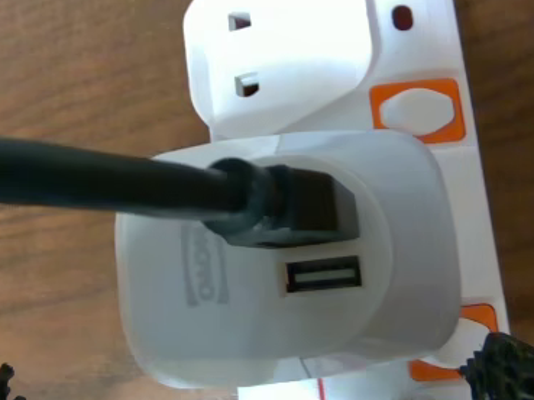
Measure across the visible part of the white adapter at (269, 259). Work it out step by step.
Physical size ~ 6.4 cm
Edge pixels: (118, 276), (455, 239)
Size in pixels = sqrt((455 - 118)**2 + (276 - 239)**2) = 339 px
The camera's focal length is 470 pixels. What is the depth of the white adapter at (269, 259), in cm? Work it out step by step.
Depth = focal length * physical size / size in pixels = 470 * 6.4 / 339 = 8.9 cm
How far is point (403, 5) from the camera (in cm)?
11.2
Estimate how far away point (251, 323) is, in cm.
8.5
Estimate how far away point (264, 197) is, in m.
0.050
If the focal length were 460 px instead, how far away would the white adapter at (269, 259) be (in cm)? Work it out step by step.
Depth = focal length * physical size / size in pixels = 460 * 6.4 / 339 = 8.7 cm
